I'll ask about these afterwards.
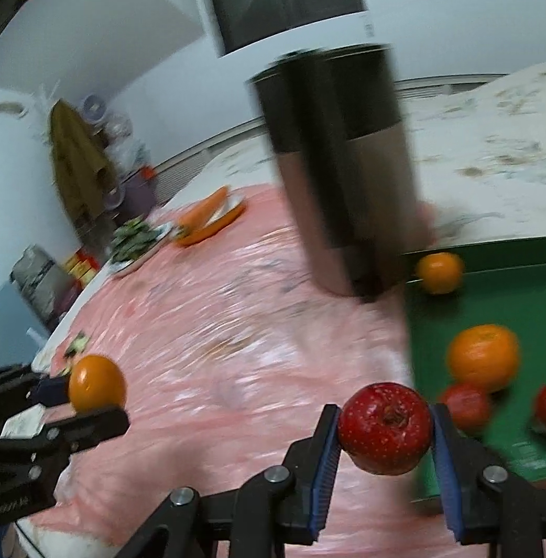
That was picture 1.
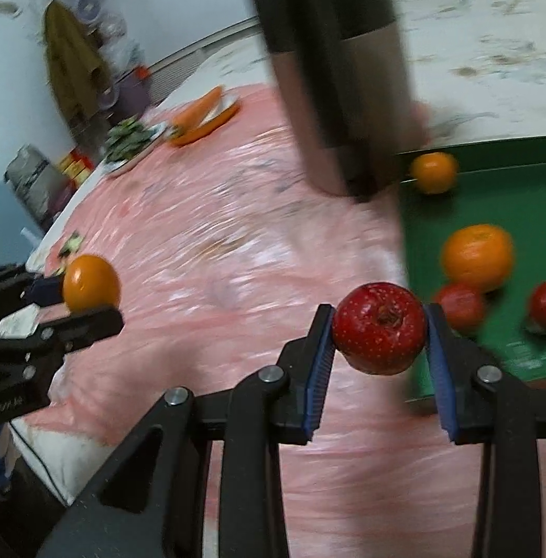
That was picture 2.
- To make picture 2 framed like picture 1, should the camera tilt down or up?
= up
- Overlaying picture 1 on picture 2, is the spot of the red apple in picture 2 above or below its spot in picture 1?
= above
